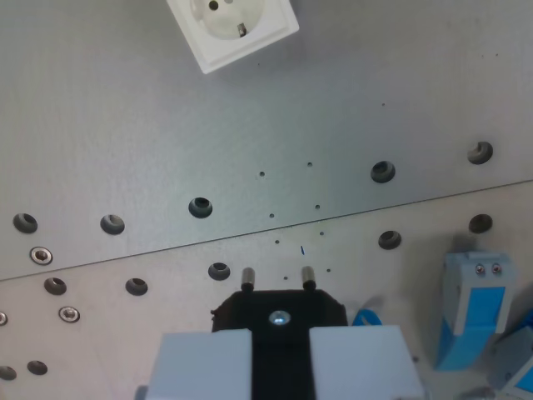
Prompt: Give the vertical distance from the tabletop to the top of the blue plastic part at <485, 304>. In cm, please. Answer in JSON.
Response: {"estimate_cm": 4.1}

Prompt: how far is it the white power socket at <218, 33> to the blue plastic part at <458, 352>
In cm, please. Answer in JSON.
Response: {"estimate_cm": 32.5}

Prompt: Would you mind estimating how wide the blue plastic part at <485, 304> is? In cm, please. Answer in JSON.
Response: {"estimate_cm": 2.5}

